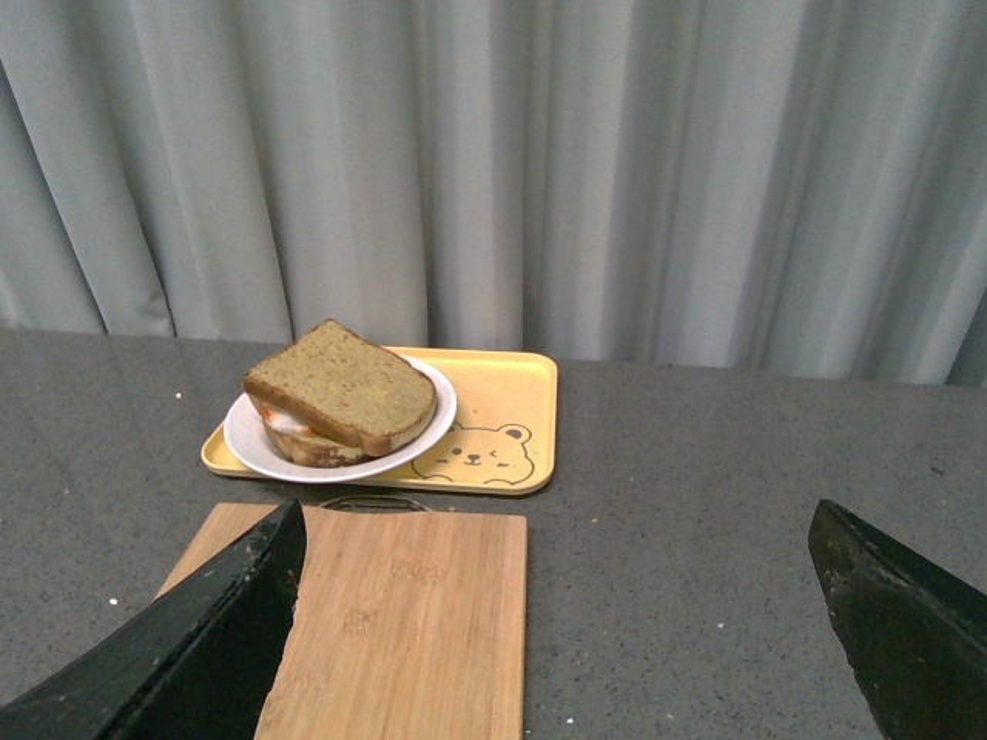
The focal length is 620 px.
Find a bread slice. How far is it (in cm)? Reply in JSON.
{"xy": [341, 384], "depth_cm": 52.1}
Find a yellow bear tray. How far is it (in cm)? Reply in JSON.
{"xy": [498, 446], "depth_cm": 56.0}
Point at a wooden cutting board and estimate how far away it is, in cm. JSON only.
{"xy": [406, 646], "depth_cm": 36.5}
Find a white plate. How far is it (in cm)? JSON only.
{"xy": [249, 443], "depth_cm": 52.6}
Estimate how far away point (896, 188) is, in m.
0.58
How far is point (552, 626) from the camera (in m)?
0.40
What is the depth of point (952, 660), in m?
0.07
